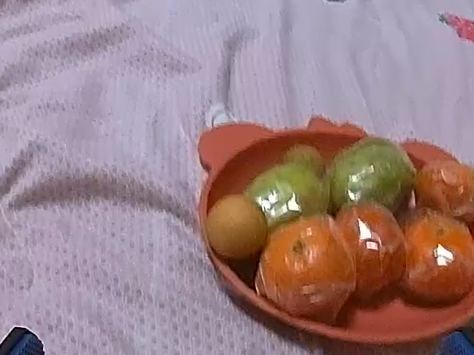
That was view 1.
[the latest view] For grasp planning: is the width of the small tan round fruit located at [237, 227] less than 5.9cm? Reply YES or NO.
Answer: YES
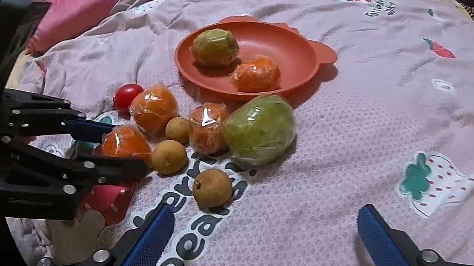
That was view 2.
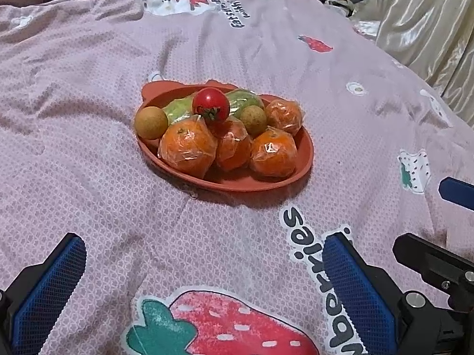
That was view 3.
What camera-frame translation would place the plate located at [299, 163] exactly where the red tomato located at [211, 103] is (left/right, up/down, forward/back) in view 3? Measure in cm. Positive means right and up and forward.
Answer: (-7.7, +4.4, -3.7)
